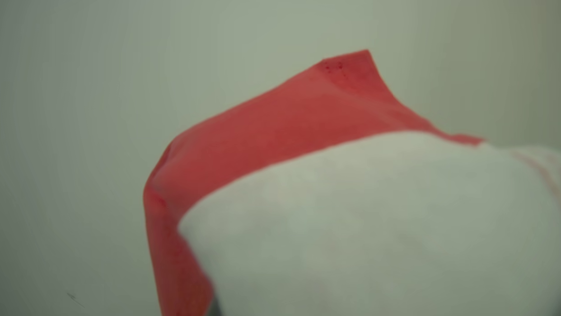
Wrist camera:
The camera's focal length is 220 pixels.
(1) How distant is the surface at 279,54 from the surface at 115,52? Answer in m.
Solution: 0.429
(2) Looking at this photo, what's the depth of the surface at 279,54? Answer in m.
Solution: 0.652
(3) What's the length of the vector from the surface at 226,36 to the surface at 36,168? Answer in m.
Solution: 0.627
(4) So how far away from us is the surface at 226,36 in this picture? Answer in m.
Solution: 0.645
(5) How far away does the surface at 108,246 sit from the point where this was shot? Answer in m.
Solution: 0.646
(6) Quick one: depth of the surface at 115,52? Answer in m.
Solution: 0.586
(7) From the camera, how far is the surface at 134,249? Answer in m.
Solution: 0.665
(8) Checking: how far is the surface at 36,168 from my camera right now? Answer in m.
Solution: 0.576
